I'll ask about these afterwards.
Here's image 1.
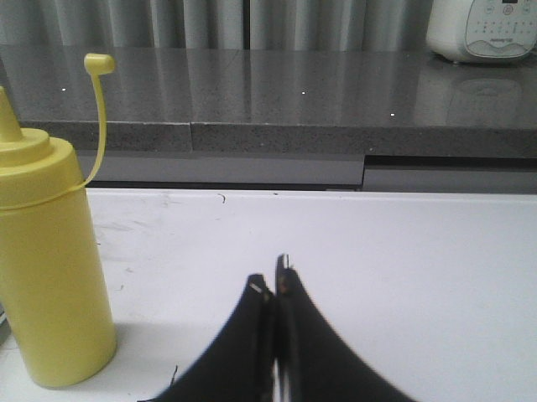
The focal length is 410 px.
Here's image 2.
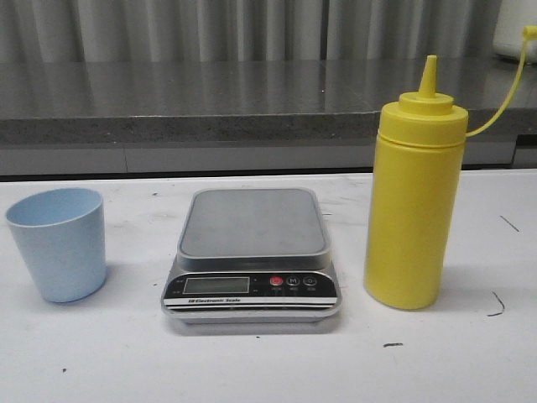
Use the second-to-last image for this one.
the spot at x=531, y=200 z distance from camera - 54 cm.
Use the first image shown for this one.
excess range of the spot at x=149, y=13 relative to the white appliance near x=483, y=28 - 26 cm.
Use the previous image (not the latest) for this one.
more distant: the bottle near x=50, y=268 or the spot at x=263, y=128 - The spot at x=263, y=128.
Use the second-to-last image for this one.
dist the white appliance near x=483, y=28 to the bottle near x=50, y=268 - 87 cm.
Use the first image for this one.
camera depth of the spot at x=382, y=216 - 50 cm.
